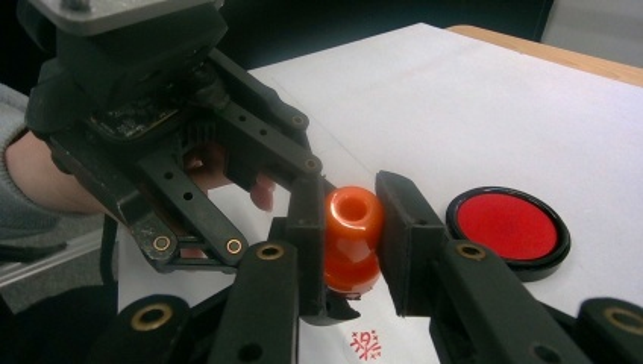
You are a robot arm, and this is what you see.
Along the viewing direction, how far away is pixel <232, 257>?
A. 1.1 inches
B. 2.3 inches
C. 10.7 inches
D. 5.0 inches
D
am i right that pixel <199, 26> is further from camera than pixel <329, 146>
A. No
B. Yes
A
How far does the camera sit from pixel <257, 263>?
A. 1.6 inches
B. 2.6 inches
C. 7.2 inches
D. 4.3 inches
B
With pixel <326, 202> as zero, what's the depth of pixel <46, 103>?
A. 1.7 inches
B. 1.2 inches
B
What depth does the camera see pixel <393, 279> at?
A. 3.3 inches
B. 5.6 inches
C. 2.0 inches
A
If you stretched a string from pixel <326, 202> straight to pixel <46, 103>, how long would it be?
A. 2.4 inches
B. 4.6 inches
B
